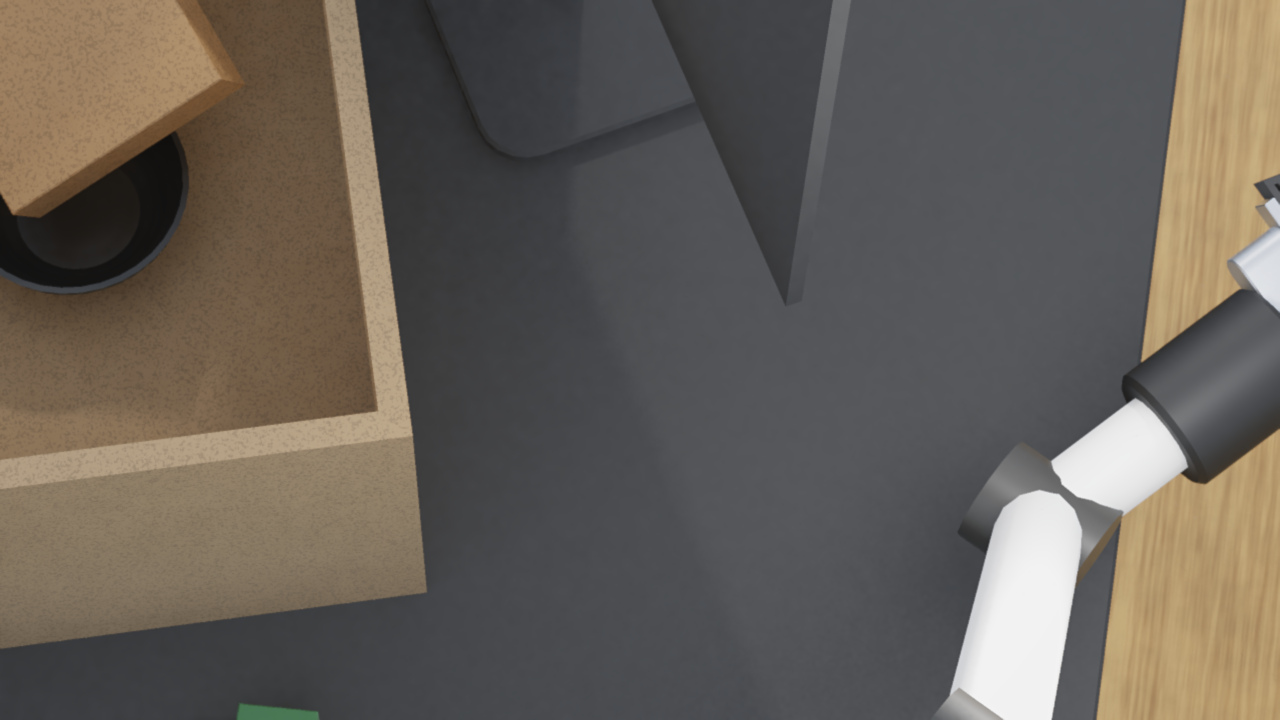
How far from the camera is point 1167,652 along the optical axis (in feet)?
9.425

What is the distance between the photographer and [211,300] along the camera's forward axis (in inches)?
76.28

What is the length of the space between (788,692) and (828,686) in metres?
0.020

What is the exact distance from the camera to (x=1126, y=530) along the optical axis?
9.535 ft

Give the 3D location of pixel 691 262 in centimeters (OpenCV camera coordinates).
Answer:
(2.6, -4.9, 195.4)

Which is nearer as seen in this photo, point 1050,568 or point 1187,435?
point 1050,568

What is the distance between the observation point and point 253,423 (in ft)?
6.281

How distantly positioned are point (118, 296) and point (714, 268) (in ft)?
0.973

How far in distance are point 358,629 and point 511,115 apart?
0.277 m

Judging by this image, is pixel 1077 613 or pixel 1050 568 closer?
pixel 1050 568

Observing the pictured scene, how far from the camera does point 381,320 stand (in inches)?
67.02

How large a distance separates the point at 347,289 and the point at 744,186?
0.811ft

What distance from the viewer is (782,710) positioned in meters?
1.871

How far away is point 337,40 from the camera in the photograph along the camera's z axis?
1751 mm

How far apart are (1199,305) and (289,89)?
3.825 feet

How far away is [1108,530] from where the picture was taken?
1.792 m

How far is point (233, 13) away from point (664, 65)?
22.2 centimetres

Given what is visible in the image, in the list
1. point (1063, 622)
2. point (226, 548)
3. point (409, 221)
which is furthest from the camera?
point (409, 221)

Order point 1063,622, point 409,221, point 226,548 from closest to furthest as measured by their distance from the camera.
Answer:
point 1063,622 < point 226,548 < point 409,221

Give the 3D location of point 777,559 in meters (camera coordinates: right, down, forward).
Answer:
(0.067, 0.097, 1.899)

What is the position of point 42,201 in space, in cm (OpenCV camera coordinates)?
(-29.0, -7.7, 189.4)

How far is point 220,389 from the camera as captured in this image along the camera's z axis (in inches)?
75.61
